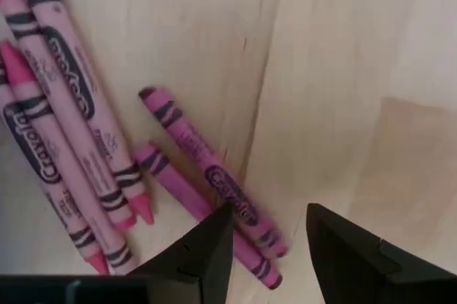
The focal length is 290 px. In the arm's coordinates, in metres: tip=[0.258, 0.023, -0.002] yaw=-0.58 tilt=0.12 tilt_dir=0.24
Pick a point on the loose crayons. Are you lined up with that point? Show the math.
Loose crayons: pixel (68, 153)
Spot straight below the gripper: (270, 202)
Error right in the picture ≈ -0.070 m
Error up in the picture ≈ 0.023 m
Picture right, in the arm's axes = (cos(yaw), sin(yaw)) = (cos(-0.58), sin(-0.58)) = (0.836, -0.548)
Picture up, in the arm's axes = (-sin(yaw), cos(yaw)) = (0.548, 0.836)
Move = error right × picture right + error up × picture up = -0.070 × (0.836, -0.548) + 0.023 × (0.548, 0.836) = (-0.046, 0.058) m
New position = tip + move = (0.258, 0.023) + (-0.046, 0.058) = (0.212, 0.081) m
Distance to move = √((-0.046)² + 0.058²) = 0.074 m
Lined up (within 0.02 m)? 0.074 ≥ 0.02, so no
